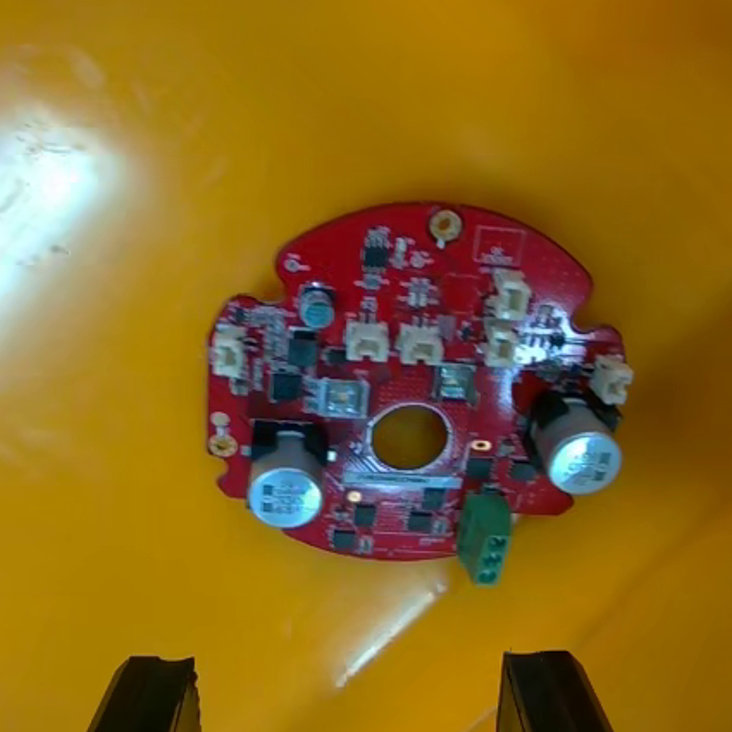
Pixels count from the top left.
width of the board located at (412,384)? Answer: Roughly 8.8 cm.
